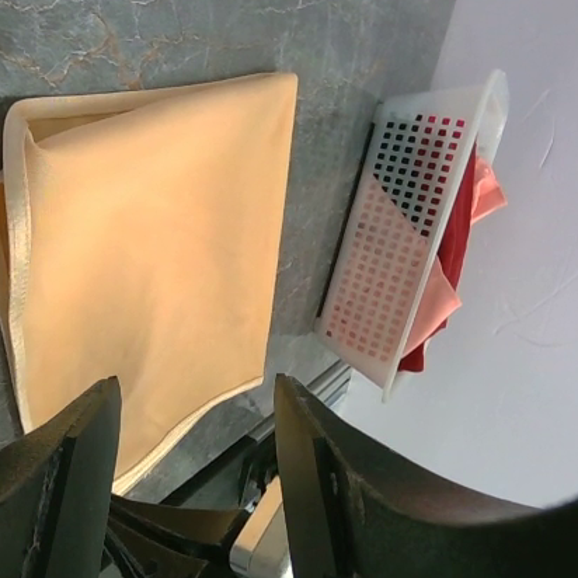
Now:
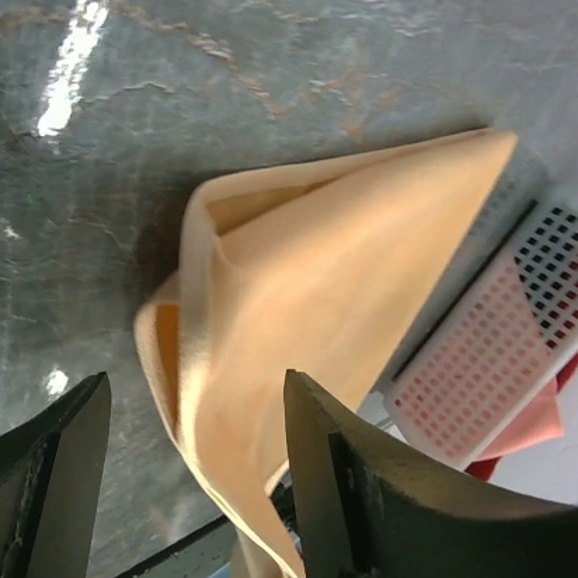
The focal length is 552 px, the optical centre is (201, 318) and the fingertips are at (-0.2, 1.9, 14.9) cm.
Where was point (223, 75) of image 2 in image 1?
out of view
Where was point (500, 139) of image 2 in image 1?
[283, 78]
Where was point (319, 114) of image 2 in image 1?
[94, 76]
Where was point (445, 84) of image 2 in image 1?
[203, 35]
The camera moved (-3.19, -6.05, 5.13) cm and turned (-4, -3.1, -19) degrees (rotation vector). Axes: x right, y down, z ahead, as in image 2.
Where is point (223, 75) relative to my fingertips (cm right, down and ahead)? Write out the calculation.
Match in image 1: out of view, so can't triangulate
Depth ≈ 13.5 cm
Right of the camera = (x - centre x) × depth / focal length = (223 - 201) × 13.5 / 552 = 0.5 cm
Down from the camera = (y - centre y) × depth / focal length = (75 - 318) × 13.5 / 552 = -5.9 cm
Offset = (right, down, depth) - fingertips = (0.5, -5.9, 13.5) - (-0.2, 1.9, 14.9) = (0.7, -7.8, -1.4) cm
Would the fingertips close on that exact spot? no
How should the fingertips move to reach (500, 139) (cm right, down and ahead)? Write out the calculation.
Match in image 1: (283, 78)
Lens distortion: small
Without the rotation = (283, 78) rotated by (4, 3.1, 19) degrees = (400, 75)
Disparity in x = 400 - 500 = -100 px
Pixels from centre = 400 - 201 = 199 px
Depth = (focal length × move right - pixels from centre × move ahead) / disparity = (552 × (-3.19) - 199 × 5.13) / (-100) = (-1760.88 - 1020.87) / (-100) = -2781.75 / (-100) = 27.8 cm
Right of the camera ≈ 15.2 cm
Down from the camera ≈ -9.1 cm
Offset = (right, down, depth) - fingertips = (15.2, -9.1, 27.8) - (-0.2, 1.9, 14.9) = (15.4, -11.0, 12.9) cm
Would the fingertips close on that exact spot? no
